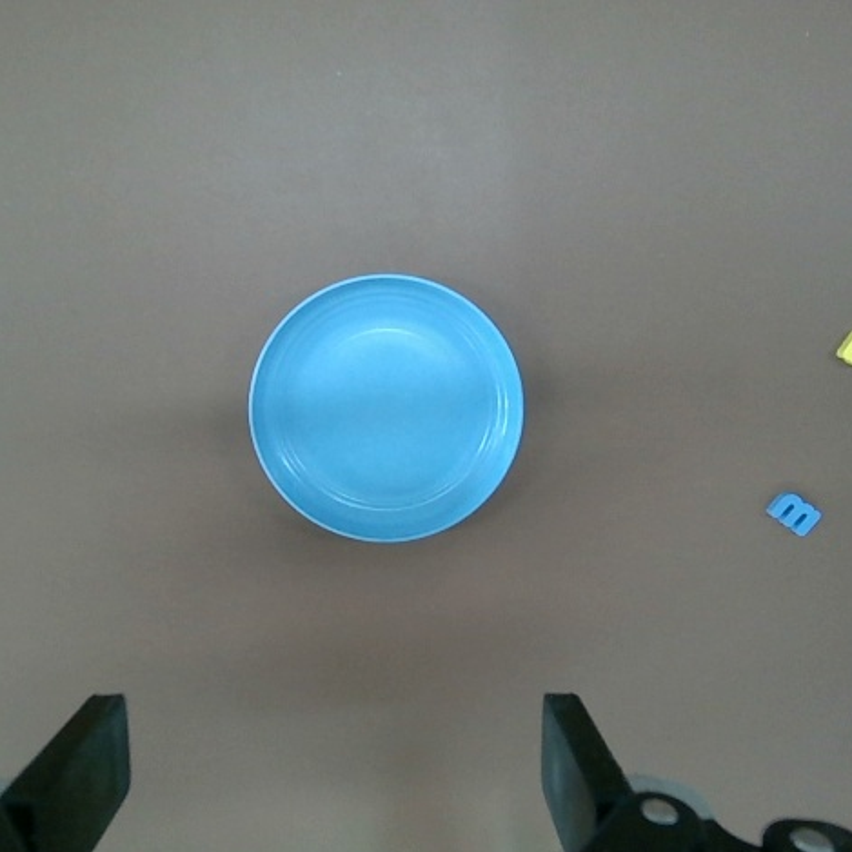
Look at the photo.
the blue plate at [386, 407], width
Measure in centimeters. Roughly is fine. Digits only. 20
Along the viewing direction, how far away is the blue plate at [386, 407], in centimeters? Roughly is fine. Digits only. 52
